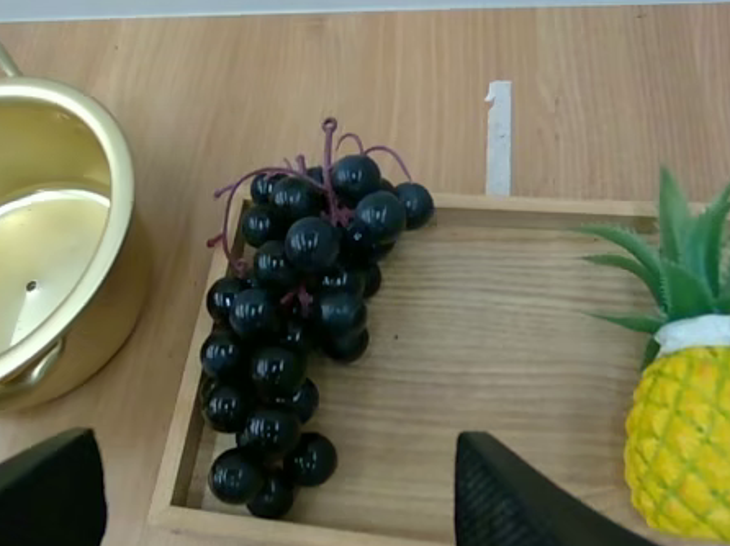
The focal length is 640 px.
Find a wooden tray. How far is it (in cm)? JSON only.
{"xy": [485, 344], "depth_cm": 27.6}
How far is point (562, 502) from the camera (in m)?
0.09
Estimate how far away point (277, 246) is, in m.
0.26
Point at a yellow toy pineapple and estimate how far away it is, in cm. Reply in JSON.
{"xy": [725, 466], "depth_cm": 18.9}
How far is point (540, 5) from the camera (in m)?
0.37
